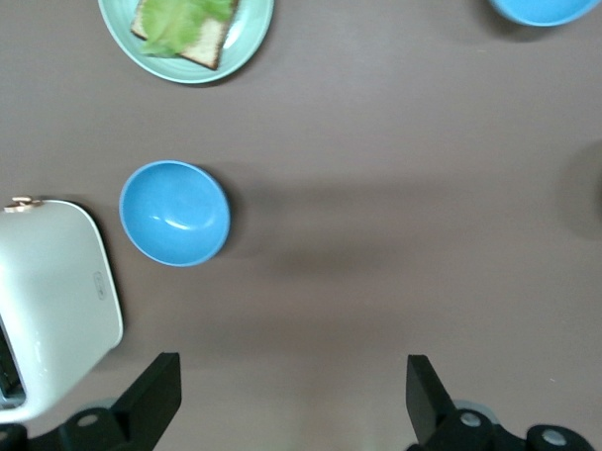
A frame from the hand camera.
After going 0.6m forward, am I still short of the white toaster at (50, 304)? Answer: no
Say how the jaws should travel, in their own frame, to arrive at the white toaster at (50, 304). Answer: left 28.8cm / down 5.5cm / forward 25.2cm
